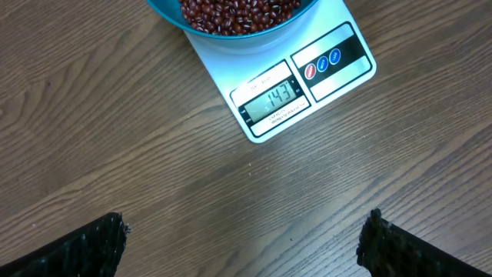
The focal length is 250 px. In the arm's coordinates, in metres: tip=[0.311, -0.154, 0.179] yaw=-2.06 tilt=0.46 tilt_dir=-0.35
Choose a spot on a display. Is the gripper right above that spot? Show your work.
Display: at (274, 99)
Spot straight below the gripper: (257, 168)
Gap right in the picture: about 0.018 m
Gap up in the picture: about 0.075 m
Picture right, in the arm's axes = (cos(yaw), sin(yaw)) = (cos(-2.06), sin(-2.06)) = (-0.470, -0.883)
Picture up, in the arm's axes = (-sin(yaw), cos(yaw)) = (0.883, -0.470)
Move = gap right * picture right + gap up * picture up = 0.018 * (-0.470, -0.883) + 0.075 * (0.883, -0.470) = (0.058, -0.051) m
Goal = tip + move = (0.311, -0.154) + (0.058, -0.051) = (0.369, -0.205) m
Length of the move = sqrt(0.058^2 + (-0.051)^2) = 0.077 m
Lined up (within 0.02 m)? 0.077 >= 0.02, so no
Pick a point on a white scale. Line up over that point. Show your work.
White scale: at (279, 79)
Spot straight below the gripper: (257, 168)
Gap right in the picture: about 0.023 m
Gap up in the picture: about 0.095 m
Picture right, in the arm's axes = (cos(yaw), sin(yaw)) = (cos(-2.06), sin(-2.06)) = (-0.470, -0.883)
Picture up, in the arm's axes = (-sin(yaw), cos(yaw)) = (0.883, -0.470)
Move = gap right * picture right + gap up * picture up = 0.023 * (-0.470, -0.883) + 0.095 * (0.883, -0.470) = (0.073, -0.065) m
Goal = tip + move = (0.311, -0.154) + (0.073, -0.065) = (0.384, -0.219) m
Length of the move = sqrt(0.073^2 + (-0.065)^2) = 0.098 m
Lined up before the move (within 0.02 m)? 0.098 >= 0.02, so no
